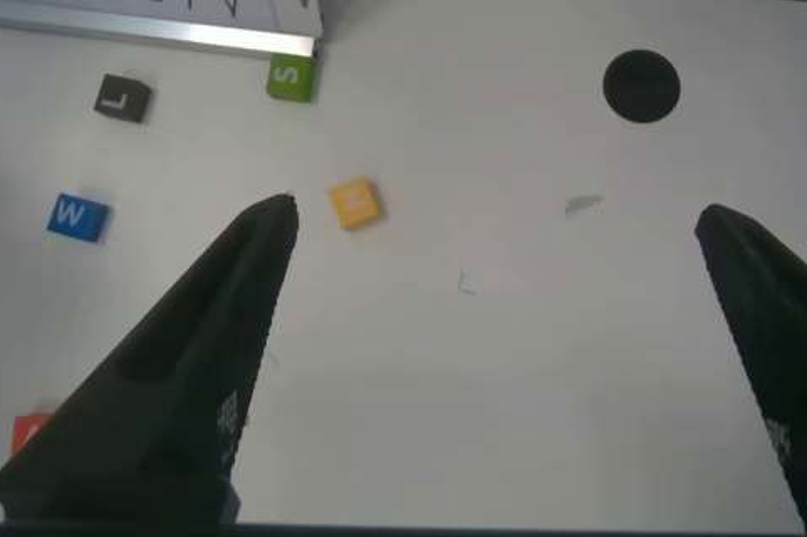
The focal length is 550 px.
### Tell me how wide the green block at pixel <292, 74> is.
Roughly 3 centimetres.

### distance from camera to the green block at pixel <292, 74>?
Roughly 40 centimetres.

